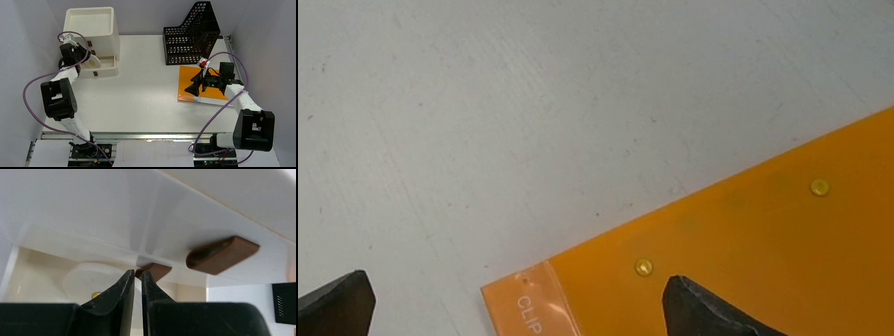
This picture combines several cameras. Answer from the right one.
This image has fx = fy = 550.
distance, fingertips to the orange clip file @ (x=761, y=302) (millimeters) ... 137
